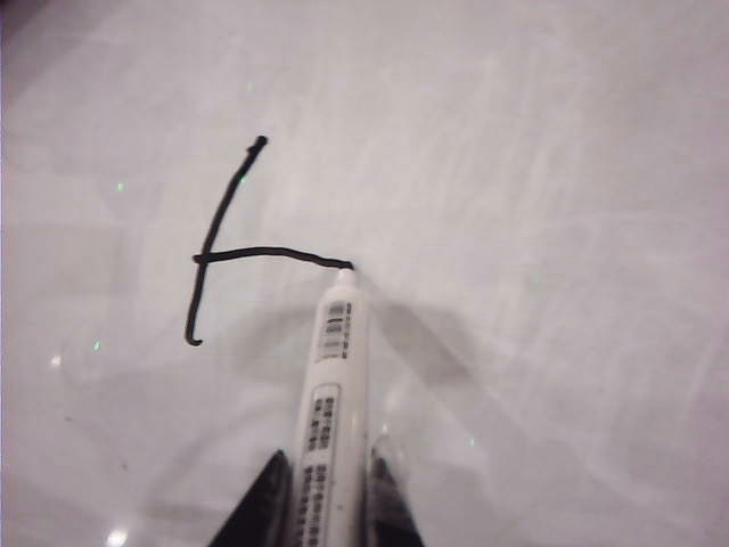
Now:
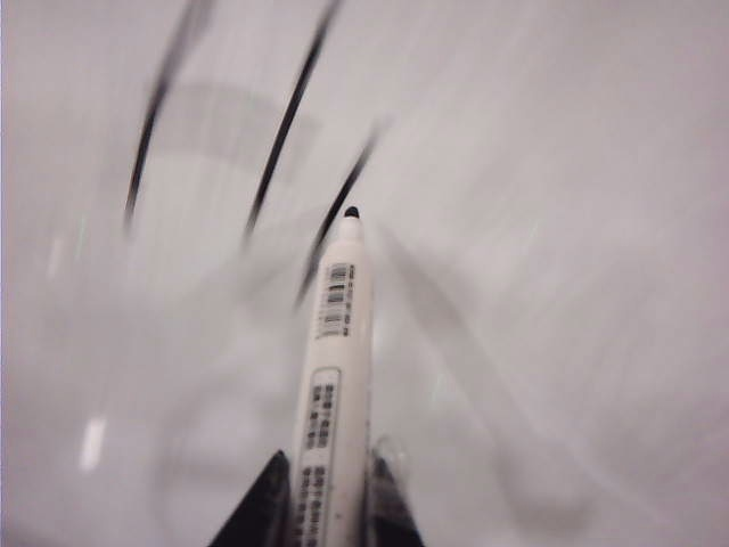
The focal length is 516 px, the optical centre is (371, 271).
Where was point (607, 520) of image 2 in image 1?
out of view
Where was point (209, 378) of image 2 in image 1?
hidden
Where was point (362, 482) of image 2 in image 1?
on the gripper
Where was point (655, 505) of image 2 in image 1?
out of view
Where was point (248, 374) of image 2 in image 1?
hidden
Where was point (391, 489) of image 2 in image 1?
on the gripper
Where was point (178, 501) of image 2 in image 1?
out of view
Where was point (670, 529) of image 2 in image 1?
out of view
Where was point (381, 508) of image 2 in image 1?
on the gripper
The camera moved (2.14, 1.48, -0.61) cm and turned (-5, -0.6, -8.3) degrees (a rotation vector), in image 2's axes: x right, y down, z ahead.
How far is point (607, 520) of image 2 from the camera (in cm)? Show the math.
Match in image 1: out of view, so can't triangulate
Depth ~ 21.2 cm
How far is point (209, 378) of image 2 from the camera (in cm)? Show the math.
Match in image 1: hidden, so can't triangulate
Depth ~ 22.2 cm
